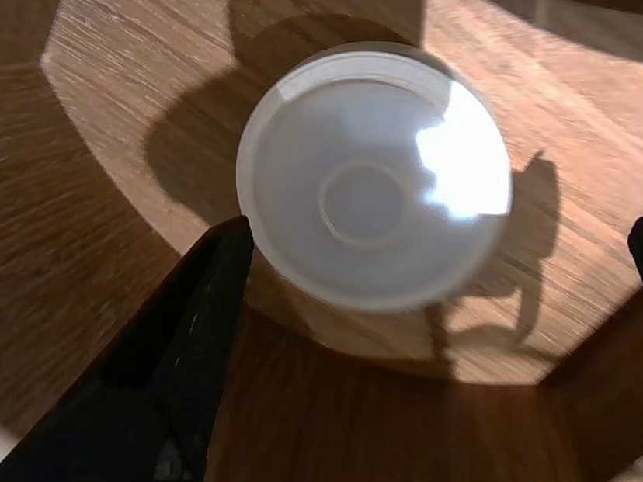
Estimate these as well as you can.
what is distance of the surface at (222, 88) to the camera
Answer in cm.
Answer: 20.3
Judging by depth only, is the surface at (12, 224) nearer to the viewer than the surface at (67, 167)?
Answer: Yep.
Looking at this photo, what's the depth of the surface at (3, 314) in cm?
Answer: 16.6
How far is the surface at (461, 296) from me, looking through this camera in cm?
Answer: 21.4
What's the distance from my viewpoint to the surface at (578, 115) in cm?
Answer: 17.3
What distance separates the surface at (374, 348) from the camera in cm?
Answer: 23.4
